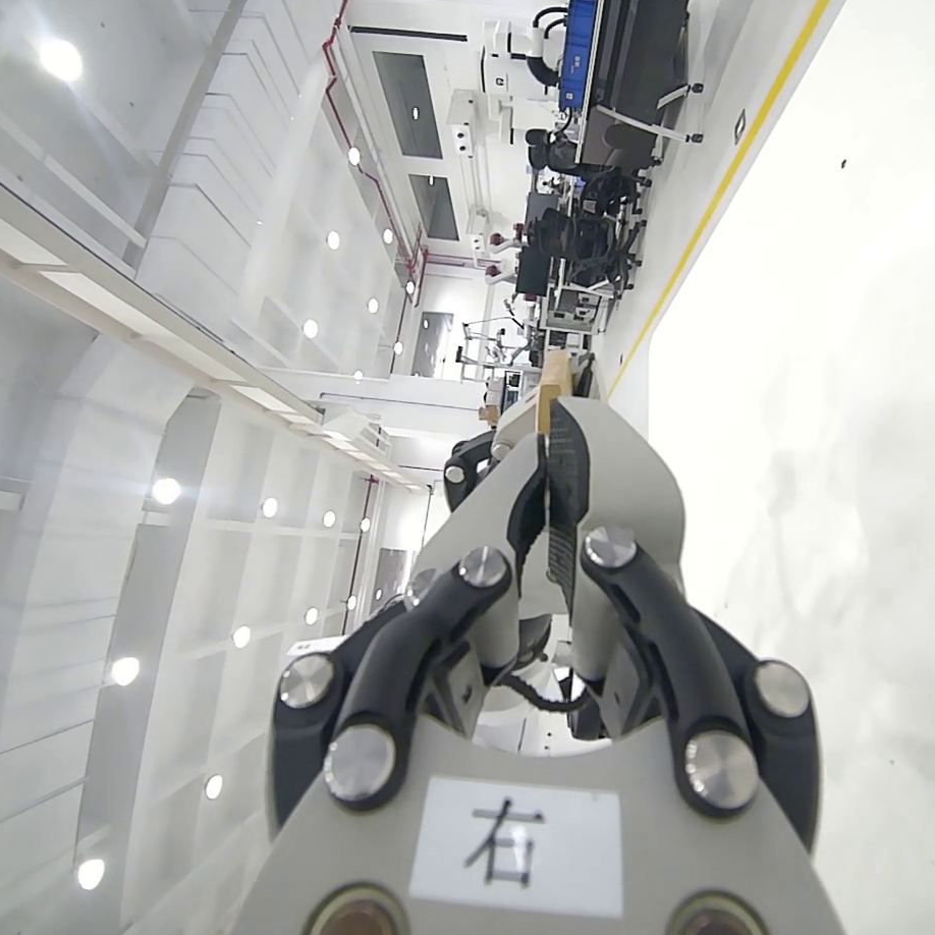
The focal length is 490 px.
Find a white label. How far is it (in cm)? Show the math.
Position in the image: (492, 843)
Opposite edges: (418, 837), (621, 856)
Size in pixels = √((621 - 418)² + (856 - 837)²) = 204 px
Real size ≈ 2.5 cm
Distance = focal length · real size / size in pixels = 490 · 2.5 / 204 = 6.0 cm
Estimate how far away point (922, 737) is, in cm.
18.8
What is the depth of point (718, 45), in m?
2.674
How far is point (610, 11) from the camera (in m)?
2.517
